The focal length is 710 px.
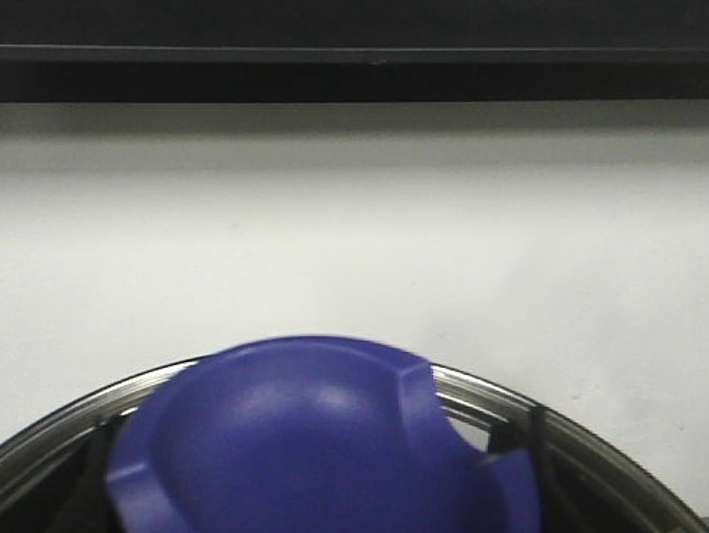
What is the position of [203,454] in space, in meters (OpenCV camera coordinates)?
(-0.023, 0.029, 0.107)

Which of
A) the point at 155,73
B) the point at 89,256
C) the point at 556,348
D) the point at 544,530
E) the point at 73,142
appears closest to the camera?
the point at 544,530

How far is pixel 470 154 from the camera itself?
0.391 meters

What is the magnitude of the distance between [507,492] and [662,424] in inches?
16.79

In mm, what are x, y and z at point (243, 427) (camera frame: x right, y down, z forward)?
(-18, 26, 112)

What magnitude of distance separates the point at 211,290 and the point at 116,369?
71 millimetres

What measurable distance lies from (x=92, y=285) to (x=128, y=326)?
3.1cm

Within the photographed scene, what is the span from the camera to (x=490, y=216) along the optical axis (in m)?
0.406

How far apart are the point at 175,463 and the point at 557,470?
54mm

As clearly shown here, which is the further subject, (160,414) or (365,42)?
(365,42)

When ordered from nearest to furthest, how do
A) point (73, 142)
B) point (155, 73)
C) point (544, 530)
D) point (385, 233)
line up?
point (544, 530), point (155, 73), point (73, 142), point (385, 233)

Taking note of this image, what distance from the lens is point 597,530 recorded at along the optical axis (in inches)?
3.48

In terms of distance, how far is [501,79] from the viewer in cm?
31.4

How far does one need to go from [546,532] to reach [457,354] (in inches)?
13.02

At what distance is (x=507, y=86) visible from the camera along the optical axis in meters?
0.317

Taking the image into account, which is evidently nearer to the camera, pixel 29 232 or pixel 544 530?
pixel 544 530

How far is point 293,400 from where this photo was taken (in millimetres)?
117

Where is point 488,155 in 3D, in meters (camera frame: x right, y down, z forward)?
(0.073, -0.061, 0.393)

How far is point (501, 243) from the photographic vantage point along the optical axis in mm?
413

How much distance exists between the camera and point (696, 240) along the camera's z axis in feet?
1.427

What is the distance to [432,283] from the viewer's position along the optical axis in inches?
16.27

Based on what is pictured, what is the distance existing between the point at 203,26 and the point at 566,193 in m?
0.226

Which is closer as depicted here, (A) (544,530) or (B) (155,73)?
(A) (544,530)
